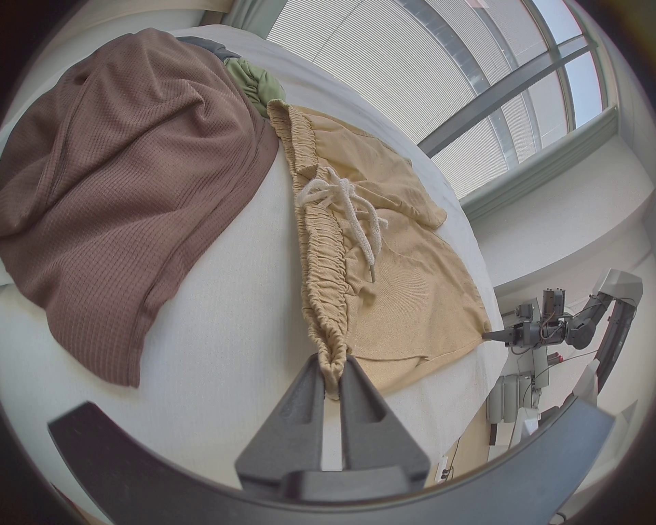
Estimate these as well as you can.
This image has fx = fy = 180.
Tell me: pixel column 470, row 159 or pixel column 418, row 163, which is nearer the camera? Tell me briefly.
Pixel column 418, row 163, I think.

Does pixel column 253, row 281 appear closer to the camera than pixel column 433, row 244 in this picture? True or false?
true

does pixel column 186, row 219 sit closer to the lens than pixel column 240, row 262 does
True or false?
true

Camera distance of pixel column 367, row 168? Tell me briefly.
229 mm, roughly.

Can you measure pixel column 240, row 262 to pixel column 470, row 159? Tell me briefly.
I'd say 1870 mm.

